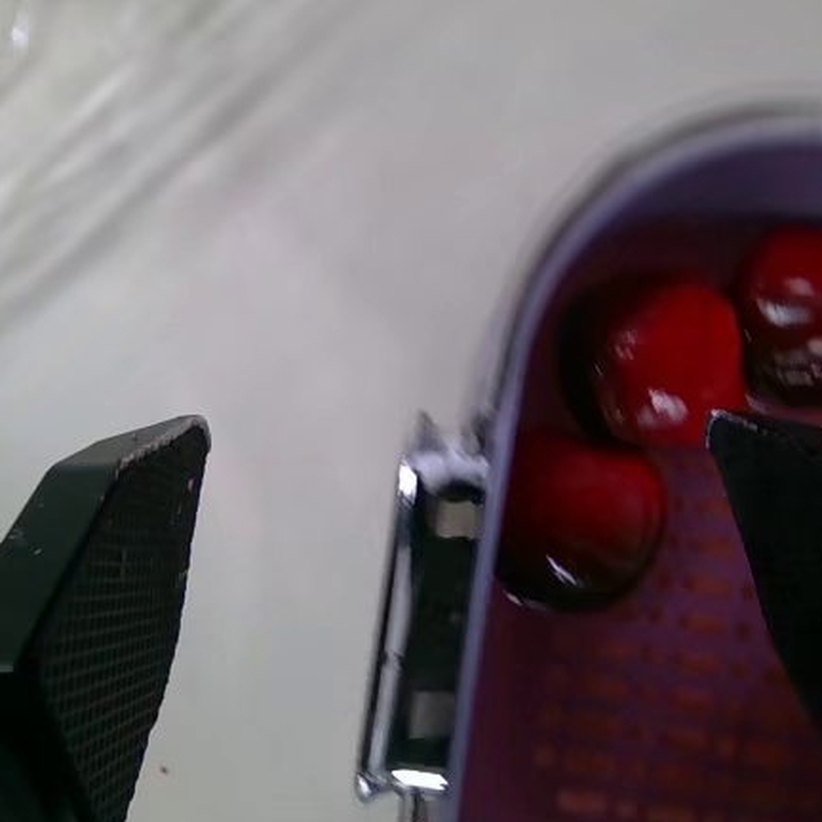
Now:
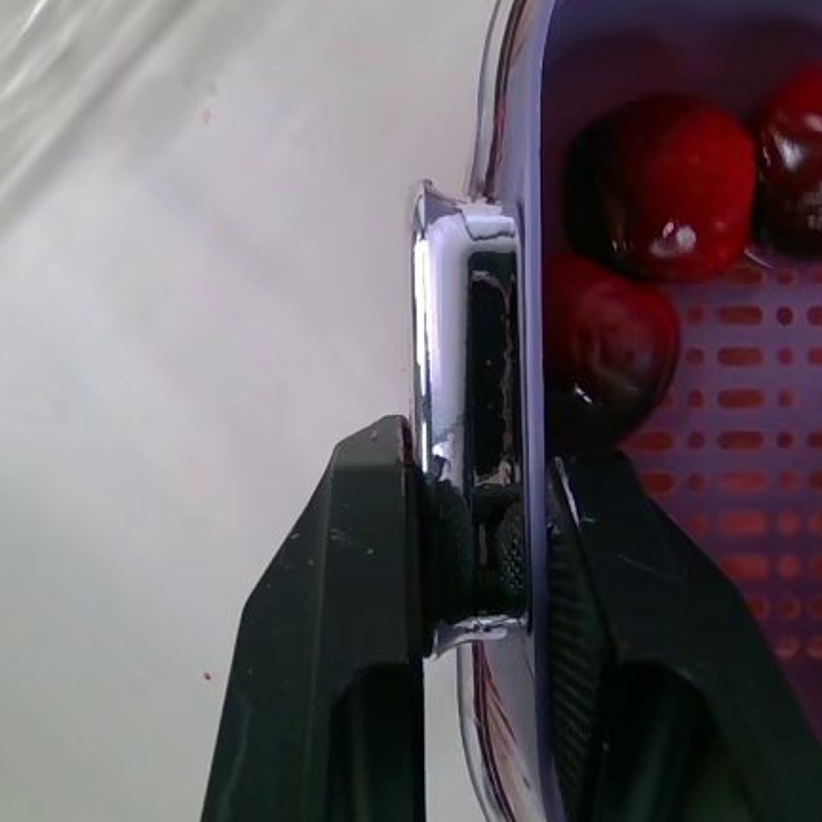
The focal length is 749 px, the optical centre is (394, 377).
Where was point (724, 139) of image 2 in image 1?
moved
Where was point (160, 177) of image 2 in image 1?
[186, 282]
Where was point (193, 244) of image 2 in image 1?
[207, 351]
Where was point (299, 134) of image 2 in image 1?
[325, 260]
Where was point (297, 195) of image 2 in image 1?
[314, 318]
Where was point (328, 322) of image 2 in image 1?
[325, 446]
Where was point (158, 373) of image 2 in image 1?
hidden
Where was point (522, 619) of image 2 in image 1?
on the gripper
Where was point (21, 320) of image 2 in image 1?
[34, 398]
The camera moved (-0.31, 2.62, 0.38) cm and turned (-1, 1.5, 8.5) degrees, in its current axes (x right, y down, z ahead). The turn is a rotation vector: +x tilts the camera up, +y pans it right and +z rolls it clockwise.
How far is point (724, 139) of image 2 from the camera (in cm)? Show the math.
Match in image 1: it moved, so can't triangulate
Estimated depth: about 11.9 cm
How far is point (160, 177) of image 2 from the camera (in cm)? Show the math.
Match in image 1: (186, 282)
Lens distortion: small
Without the rotation = (186, 282) rotated by (1, -1.5, -8.5) degrees = (151, 302)
Parallax in y = 302 - 177 = 125 px
Pixels from centre = 302 - 377 = -75 px
Depth = (focal length * move down - pixels from centre * move ahead) / parallax = (749 * 2.62 - (-75) * 0.38) / 125 = (1962.38 - (-28.5)) / 125 = 1990.88 / 125 = 15.9 cm
